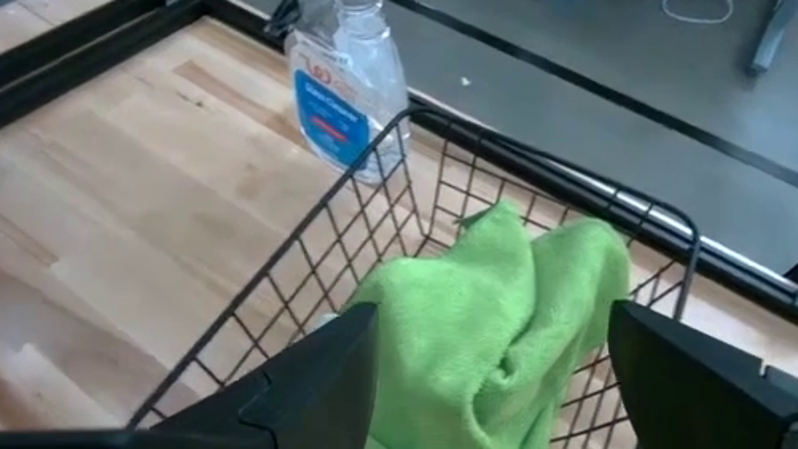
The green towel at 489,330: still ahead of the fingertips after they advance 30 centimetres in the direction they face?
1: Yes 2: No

2

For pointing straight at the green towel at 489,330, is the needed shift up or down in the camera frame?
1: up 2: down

2

